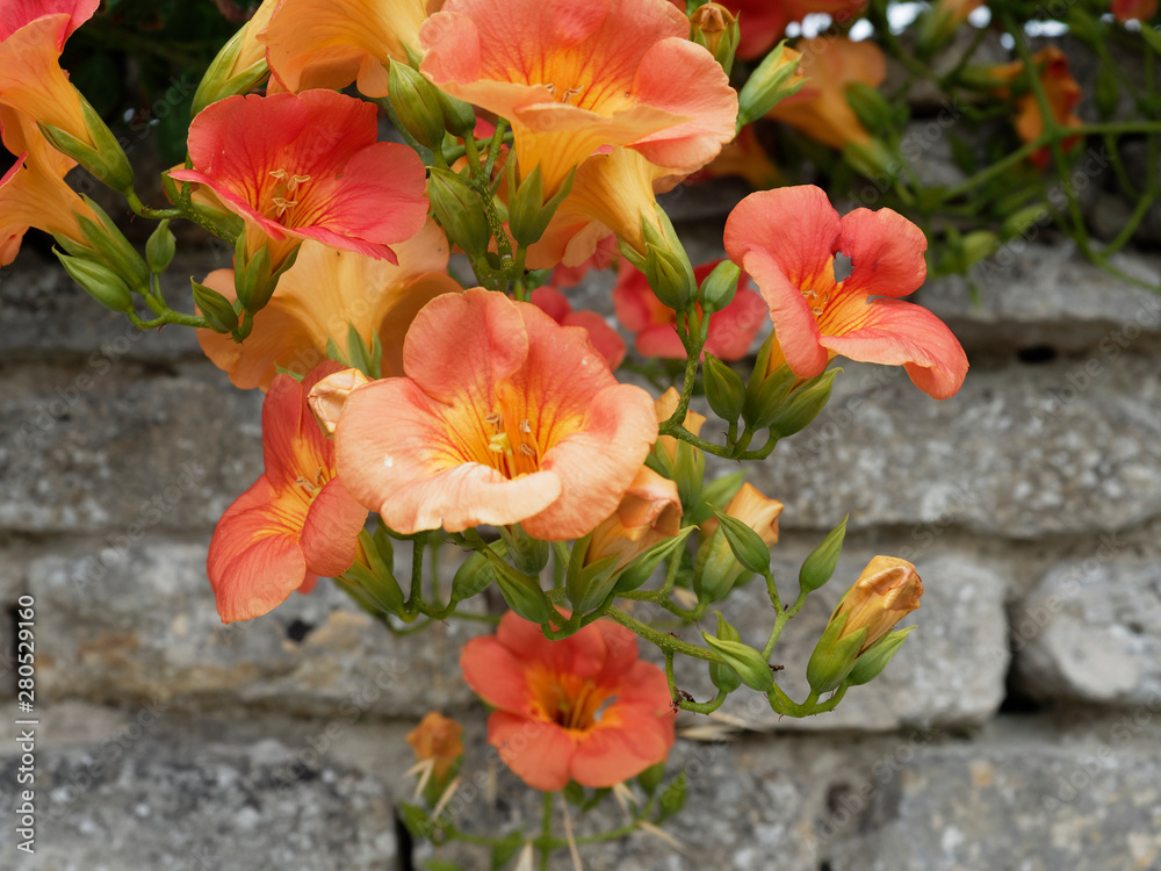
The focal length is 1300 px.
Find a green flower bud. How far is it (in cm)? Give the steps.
Position in the image: (459, 211)
Endpoints: (433, 167), (483, 254)
Apparent size = √((483 − 433)² + (254 − 167)²) = 100 px
Actual size ≈ 2.4 cm
Depth = focal length × actual size / apparent size = 1300 × 2.4 / 100 = 31.2 cm
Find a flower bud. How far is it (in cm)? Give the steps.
Position in the image: (864, 619)
Endpoints: (812, 688), (908, 562)
Apparent size = √((908 − 812)² + (688 − 562)²) = 158 px
Actual size ≈ 4.1 cm
Depth = focal length × actual size / apparent size = 1300 × 4.1 / 158 = 33.7 cm
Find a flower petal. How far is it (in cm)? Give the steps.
Position in the image: (906, 345)
Endpoints: (823, 336), (966, 369)
Apparent size = √((966 − 823)² + (369 − 336)²) = 147 px
Actual size ≈ 3.4 cm
Depth = focal length × actual size / apparent size = 1300 × 3.4 / 147 = 30.1 cm
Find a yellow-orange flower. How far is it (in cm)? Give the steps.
Position in the image: (495, 425)
Endpoints: (339, 427), (655, 423)
Apparent size = √((655 − 339)² + (427 − 423)²) = 316 px
Actual size ≈ 7.0 cm
Depth = focal length × actual size / apparent size = 1300 × 7.0 / 316 = 28.8 cm
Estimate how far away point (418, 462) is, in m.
0.278
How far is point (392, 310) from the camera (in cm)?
35.8
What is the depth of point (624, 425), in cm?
27.9
